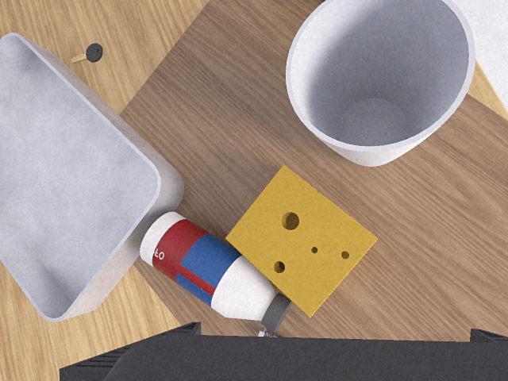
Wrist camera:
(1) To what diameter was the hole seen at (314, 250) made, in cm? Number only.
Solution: 0.5
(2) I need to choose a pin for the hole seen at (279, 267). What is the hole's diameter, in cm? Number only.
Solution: 0.9
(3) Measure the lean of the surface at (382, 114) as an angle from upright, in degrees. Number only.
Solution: 90
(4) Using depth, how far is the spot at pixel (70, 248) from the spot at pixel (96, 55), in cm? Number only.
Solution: 22.9
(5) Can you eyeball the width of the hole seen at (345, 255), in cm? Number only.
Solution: 0.6
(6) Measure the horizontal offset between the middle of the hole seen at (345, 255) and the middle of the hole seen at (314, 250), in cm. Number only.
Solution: 2.3
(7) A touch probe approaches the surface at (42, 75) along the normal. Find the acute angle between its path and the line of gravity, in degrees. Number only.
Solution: 0
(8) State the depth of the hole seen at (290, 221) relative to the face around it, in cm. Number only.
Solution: 1.5
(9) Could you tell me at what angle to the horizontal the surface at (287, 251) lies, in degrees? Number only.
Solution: 0
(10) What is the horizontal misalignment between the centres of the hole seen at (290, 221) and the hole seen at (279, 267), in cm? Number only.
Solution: 3.7
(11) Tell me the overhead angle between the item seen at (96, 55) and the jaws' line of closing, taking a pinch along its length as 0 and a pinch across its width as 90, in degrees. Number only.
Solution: 0
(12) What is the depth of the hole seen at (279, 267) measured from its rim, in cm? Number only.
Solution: 1.8
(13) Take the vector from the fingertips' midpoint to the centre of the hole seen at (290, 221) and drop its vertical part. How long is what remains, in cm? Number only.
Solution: 6.4
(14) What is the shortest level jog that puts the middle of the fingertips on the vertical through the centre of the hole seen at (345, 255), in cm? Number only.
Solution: 2.1
